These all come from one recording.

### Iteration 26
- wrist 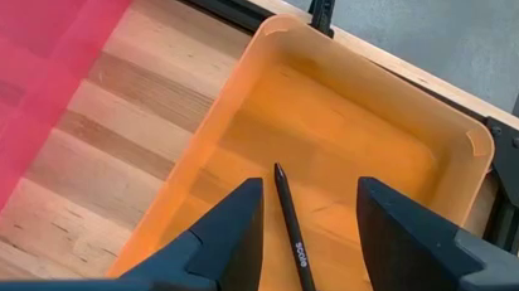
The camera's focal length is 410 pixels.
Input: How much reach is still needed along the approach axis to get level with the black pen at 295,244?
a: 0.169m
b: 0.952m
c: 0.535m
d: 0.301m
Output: a: 0.169m

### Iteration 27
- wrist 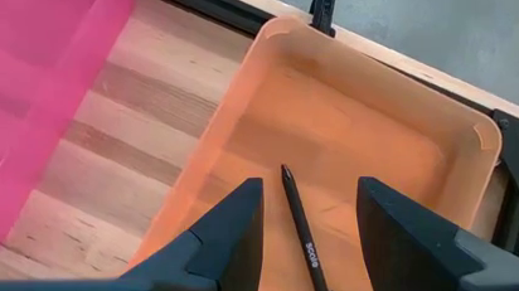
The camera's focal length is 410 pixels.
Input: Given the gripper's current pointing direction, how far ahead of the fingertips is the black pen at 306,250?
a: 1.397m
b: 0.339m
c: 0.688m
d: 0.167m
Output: d: 0.167m
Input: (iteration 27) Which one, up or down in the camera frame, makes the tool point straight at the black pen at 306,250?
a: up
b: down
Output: b: down
